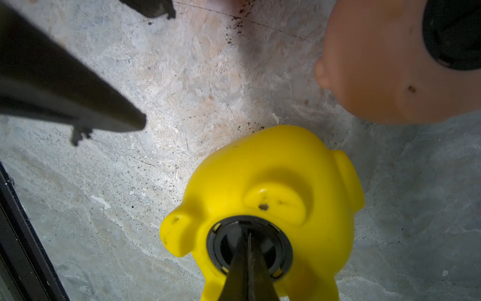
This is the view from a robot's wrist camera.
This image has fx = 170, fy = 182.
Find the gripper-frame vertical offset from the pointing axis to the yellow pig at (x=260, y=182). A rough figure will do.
Relative to where the jaws point in the wrist view, the yellow pig at (x=260, y=182) is 4 centimeters up.
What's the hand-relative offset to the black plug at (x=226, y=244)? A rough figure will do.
Relative to the gripper's fingertips, the black plug at (x=226, y=244) is positioned 1 centimeter to the left, 0 centimeters up and 0 centimeters back.
